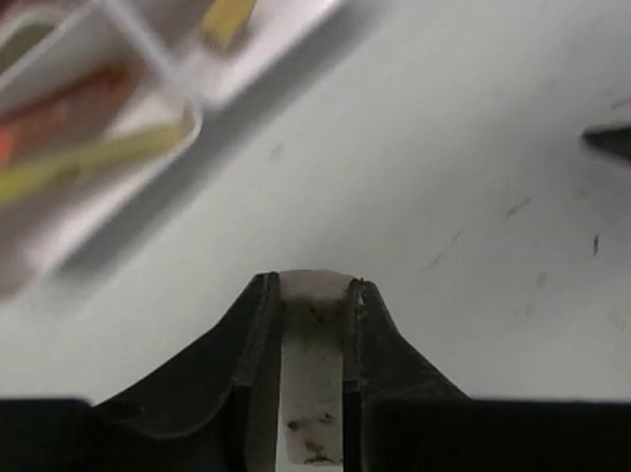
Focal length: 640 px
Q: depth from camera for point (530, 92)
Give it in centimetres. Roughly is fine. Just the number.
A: 32
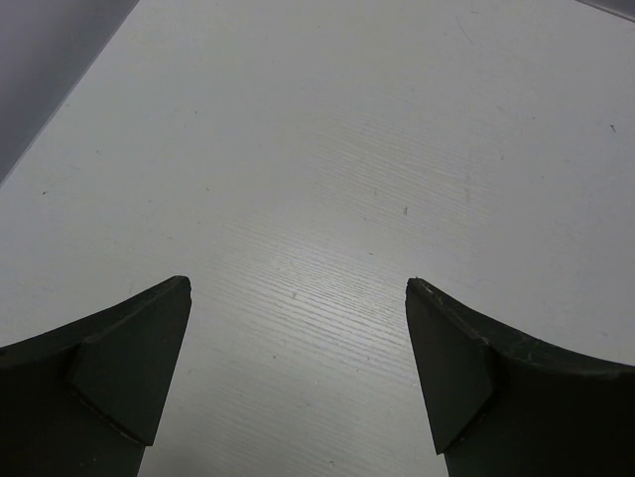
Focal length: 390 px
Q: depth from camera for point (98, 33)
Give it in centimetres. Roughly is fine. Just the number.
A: 38
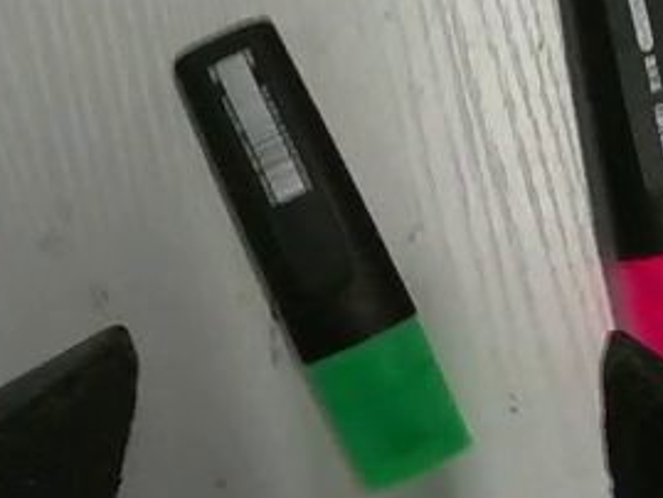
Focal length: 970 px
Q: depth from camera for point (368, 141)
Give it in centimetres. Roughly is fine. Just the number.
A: 22
